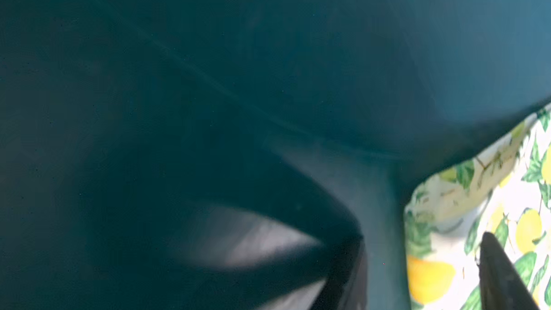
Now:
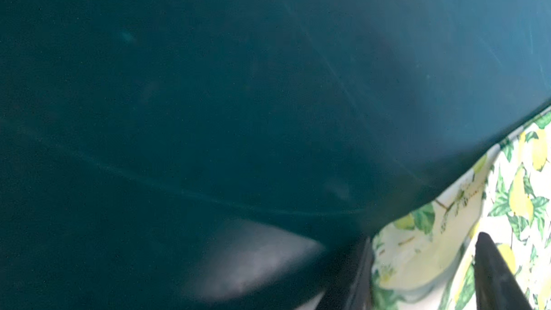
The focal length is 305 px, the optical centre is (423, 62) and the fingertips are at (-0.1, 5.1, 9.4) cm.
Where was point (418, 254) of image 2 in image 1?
[456, 206]
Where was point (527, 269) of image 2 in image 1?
[550, 236]
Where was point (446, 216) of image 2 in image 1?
[483, 175]
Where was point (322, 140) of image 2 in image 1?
[385, 88]
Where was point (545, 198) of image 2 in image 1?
out of view
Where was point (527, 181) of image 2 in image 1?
out of view
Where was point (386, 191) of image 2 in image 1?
[433, 144]
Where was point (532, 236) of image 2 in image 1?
out of view
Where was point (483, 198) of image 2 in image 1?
[516, 163]
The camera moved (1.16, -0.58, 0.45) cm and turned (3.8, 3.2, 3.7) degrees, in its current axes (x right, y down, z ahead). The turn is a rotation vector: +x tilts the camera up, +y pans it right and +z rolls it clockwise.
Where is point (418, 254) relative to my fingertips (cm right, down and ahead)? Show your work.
Match in image 1: (456, 206)
Lens distortion: small
With the camera's turn undone = (456, 206) rotated by (-3.8, -3.2, -3.7) degrees = (450, 229)
Shift in x = 450 − 418 = 32 px
Pixels from centre = 450 − 423 = 27 px
Depth = (focal length × move right − pixels from centre × move ahead) ÷ shift = (305 × 1.16 − 27 × 0.45) ÷ 32 = (353.8 − 12.15) ÷ 32 = 341.65 ÷ 32 = 10.7 cm
Right of the camera ≈ -0.2 cm
Down from the camera ≈ 6.3 cm
Offset = (right, down, depth) − fingertips = (-0.2, 6.3, 10.7) − (-0.1, 5.1, 9.4) = (-0.1, 1.2, 1.3) cm
Between the fingers? maybe
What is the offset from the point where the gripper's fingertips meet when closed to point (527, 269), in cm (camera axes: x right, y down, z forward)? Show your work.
Match in image 1: (550, 236)
Lens distortion: small, but non-square pixels can throw off triangulation
Depth ≈ 15.1 cm
Right of the camera ≈ 5.2 cm
Down from the camera ≈ 9.5 cm
Offset = (right, down, depth) − fingertips = (5.2, 9.5, 15.1) − (-0.1, 5.1, 9.4) = (5.3, 4.4, 5.7) cm
Between the fingers? no
